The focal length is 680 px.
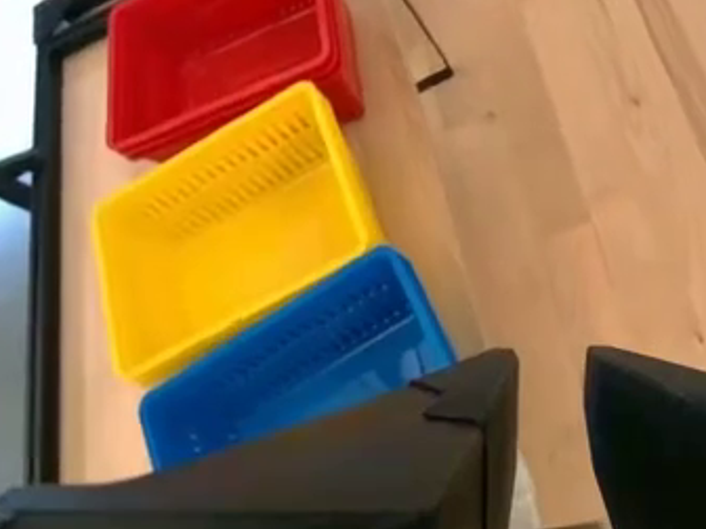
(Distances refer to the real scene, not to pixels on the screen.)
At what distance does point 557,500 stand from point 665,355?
0.411ft

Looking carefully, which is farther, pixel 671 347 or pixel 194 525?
pixel 671 347

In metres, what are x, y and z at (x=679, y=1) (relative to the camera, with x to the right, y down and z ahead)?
(0.274, -0.224, 0.535)

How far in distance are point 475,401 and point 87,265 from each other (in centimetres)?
73.5

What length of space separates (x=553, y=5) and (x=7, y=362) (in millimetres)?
1801

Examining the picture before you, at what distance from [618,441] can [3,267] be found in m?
2.27

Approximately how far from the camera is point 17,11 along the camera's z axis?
259.6cm

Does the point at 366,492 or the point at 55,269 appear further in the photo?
the point at 55,269

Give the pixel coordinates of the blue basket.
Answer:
[299,360]

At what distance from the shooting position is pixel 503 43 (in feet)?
1.98

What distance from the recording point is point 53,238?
0.78 m

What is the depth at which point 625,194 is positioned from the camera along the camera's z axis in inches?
19.63

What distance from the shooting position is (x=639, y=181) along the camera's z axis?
496mm

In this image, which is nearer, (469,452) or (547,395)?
(469,452)

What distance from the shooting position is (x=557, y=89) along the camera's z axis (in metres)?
0.56

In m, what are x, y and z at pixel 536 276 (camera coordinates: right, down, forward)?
(0.142, 0.009, 0.510)

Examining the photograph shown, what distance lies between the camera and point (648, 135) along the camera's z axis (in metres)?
0.51

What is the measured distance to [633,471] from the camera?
0.08 meters
